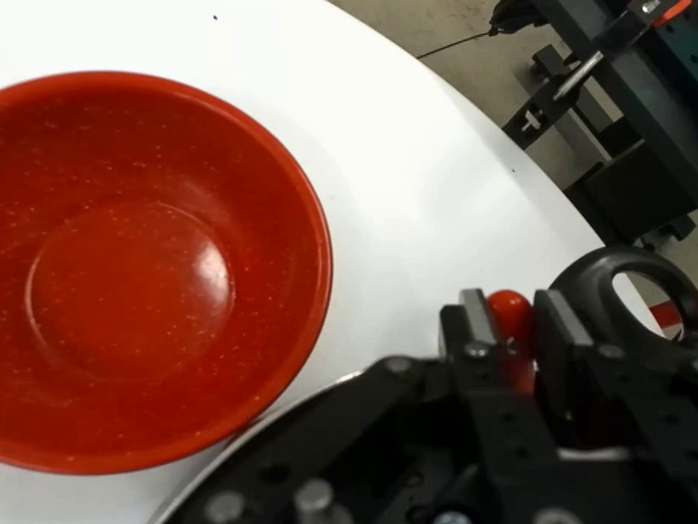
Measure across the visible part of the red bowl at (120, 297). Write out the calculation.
Real size ≈ 15.9 cm
Edges: (132, 77), (132, 470)
Apparent size = 470 − 77 = 393 px
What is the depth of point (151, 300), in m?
0.261
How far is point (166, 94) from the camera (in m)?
0.235
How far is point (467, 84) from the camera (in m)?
1.415
